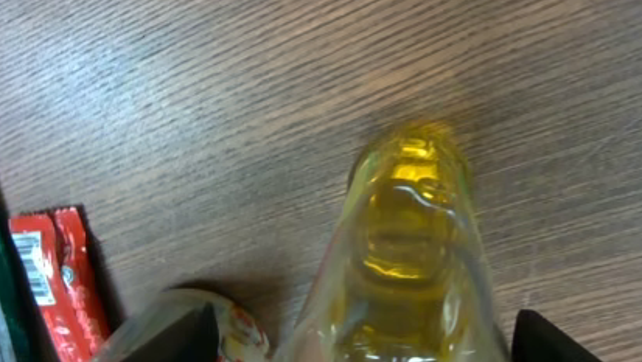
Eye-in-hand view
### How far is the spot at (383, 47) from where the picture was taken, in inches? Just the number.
7.0

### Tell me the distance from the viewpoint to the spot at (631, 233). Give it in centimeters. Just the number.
18.1

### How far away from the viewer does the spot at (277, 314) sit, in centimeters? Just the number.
22.4

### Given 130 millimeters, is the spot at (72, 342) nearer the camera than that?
No.

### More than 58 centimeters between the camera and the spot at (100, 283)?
No.

